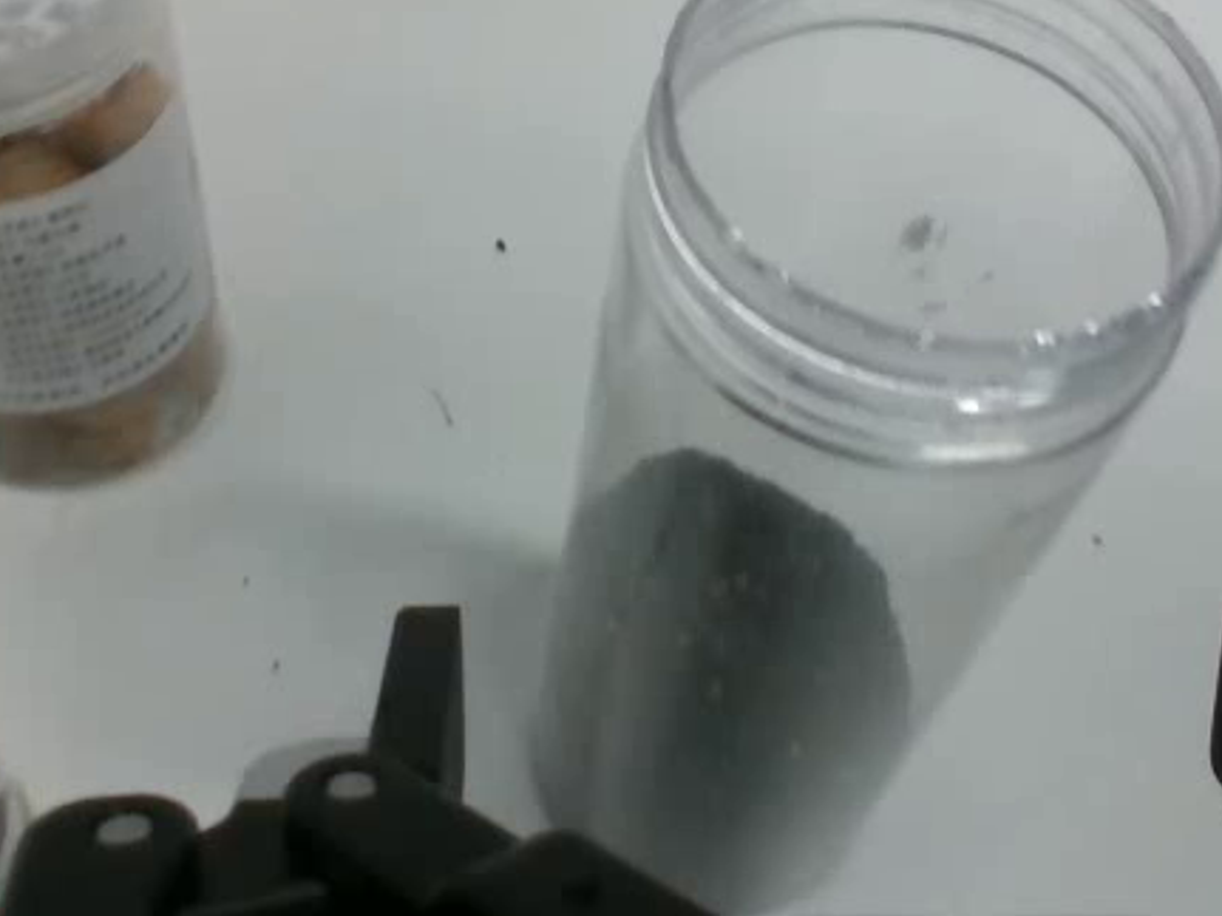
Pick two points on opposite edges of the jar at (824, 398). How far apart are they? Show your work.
Real size ~ 5.8 cm
Opposite edges: (607, 301), (1065, 506)
Apparent size = sqrt((1065 - 607)**2 + (506 - 301)**2) = 502 px
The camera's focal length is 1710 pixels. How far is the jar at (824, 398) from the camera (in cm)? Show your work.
Depth = focal length * real size / apparent size = 1710 * 5.8 / 502 = 19.8 cm
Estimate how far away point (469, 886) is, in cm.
11.7
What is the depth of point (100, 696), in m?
0.327
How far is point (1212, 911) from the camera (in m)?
0.319
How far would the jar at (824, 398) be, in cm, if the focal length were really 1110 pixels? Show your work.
Depth = focal length * real size / apparent size = 1110 * 5.8 / 502 = 12.8 cm
